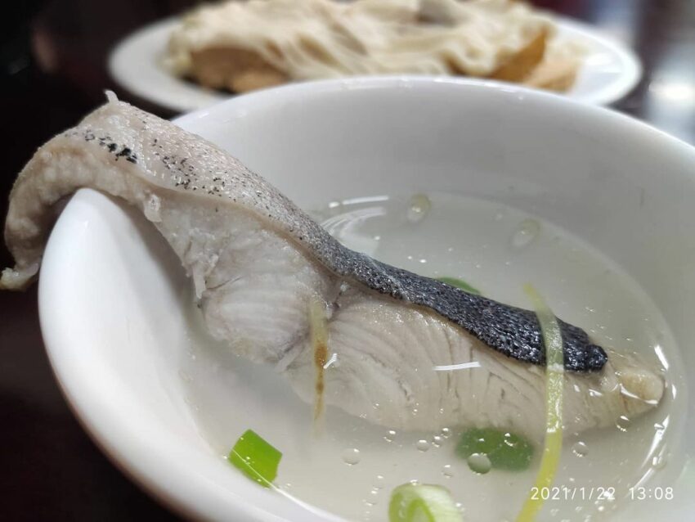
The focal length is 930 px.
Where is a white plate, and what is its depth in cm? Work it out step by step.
Pixel: (186, 96)
Endpoints: (109, 67), (640, 67)
Size in the image = 640 - 109 = 531 px
True size ≈ 19.1 cm
Depth = focal length × true size / size in the image = 930 × 19.1 / 531 = 33.5 cm
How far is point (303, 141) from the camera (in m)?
0.23
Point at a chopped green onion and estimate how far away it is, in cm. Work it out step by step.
Pixel: (496, 447)
Endpoints: (459, 439), (532, 456)
Size in the image = √((532 - 459)² + (456 - 439)²) = 75 px
True size ≈ 1.5 cm
Depth = focal length × true size / size in the image = 930 × 1.5 / 75 = 18.6 cm
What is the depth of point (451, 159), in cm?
23.7
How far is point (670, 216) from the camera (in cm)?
20.9
